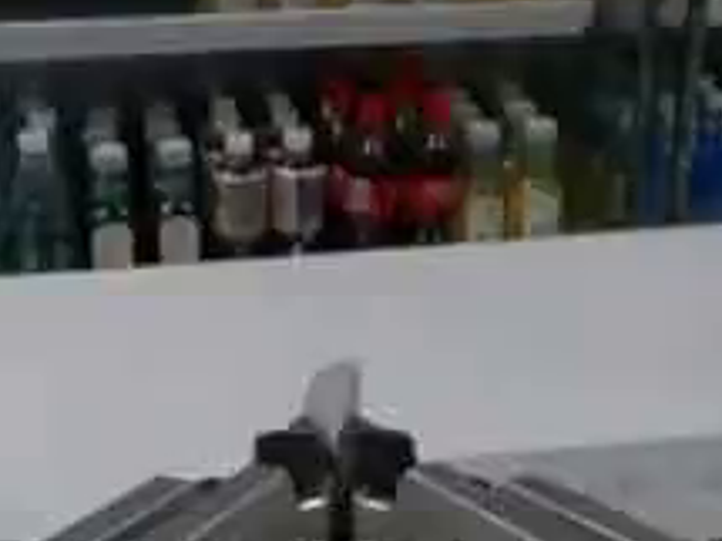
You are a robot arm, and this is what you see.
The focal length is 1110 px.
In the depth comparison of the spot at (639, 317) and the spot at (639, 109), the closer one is the spot at (639, 317).
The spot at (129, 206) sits 1.23 m from the camera.
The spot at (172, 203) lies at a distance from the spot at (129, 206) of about 0.05 m.
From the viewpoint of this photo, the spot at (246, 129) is 1.26 m away.
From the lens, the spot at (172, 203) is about 1.24 m away.
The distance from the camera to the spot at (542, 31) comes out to 1.24 m.
